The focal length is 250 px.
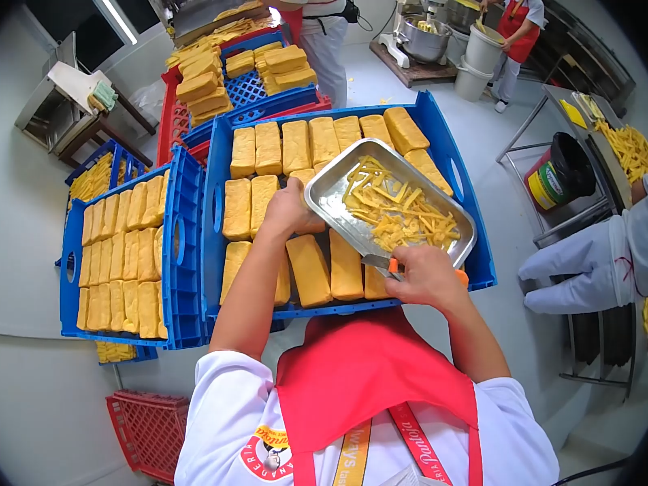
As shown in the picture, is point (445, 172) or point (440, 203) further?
point (445, 172)

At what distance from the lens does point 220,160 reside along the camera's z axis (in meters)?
0.52

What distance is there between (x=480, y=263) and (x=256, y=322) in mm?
412

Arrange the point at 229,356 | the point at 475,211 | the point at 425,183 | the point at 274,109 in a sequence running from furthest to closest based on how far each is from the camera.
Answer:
the point at 274,109 → the point at 425,183 → the point at 475,211 → the point at 229,356

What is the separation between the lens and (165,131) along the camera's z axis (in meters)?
0.84

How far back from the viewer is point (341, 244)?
0.48m

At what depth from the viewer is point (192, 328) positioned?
49.3 cm

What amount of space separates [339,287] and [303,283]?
6.7cm

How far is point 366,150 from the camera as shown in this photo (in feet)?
1.61

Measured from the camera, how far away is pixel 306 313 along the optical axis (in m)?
0.45

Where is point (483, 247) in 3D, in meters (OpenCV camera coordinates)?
(0.302, 0.006, 0.403)

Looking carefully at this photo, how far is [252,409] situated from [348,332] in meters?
0.24

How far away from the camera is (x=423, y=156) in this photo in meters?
0.52

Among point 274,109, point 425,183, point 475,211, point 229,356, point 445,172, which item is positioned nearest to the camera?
point 229,356

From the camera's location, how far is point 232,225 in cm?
49.3

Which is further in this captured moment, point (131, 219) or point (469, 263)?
point (131, 219)

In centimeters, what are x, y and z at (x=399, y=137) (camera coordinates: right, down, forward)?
(18.6, -25.7, 54.9)

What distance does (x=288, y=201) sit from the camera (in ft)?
1.40

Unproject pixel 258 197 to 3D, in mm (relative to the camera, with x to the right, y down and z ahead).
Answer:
(-139, -98, 515)

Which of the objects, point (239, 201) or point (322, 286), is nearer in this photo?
point (322, 286)

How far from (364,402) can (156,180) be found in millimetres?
689

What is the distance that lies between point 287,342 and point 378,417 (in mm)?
1140

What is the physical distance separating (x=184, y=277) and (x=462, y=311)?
21.45 inches
